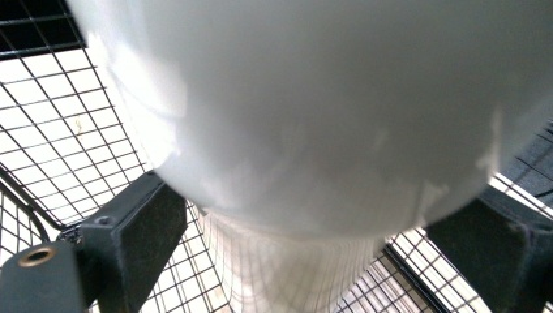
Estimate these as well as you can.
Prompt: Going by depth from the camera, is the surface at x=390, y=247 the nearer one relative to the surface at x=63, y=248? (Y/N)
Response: N

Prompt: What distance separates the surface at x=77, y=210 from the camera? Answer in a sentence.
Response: Seen from the camera, the surface at x=77, y=210 lies at a depth of 21.6 centimetres.

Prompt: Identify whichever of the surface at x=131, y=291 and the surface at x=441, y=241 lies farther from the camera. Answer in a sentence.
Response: Between the surface at x=131, y=291 and the surface at x=441, y=241, the more distant from the lens is the surface at x=441, y=241.

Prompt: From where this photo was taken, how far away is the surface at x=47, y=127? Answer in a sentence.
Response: The camera sees the surface at x=47, y=127 at a depth of 28.5 centimetres.

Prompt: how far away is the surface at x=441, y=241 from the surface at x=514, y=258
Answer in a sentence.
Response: Taking depth into account, the surface at x=514, y=258 and the surface at x=441, y=241 are 2.4 centimetres apart.

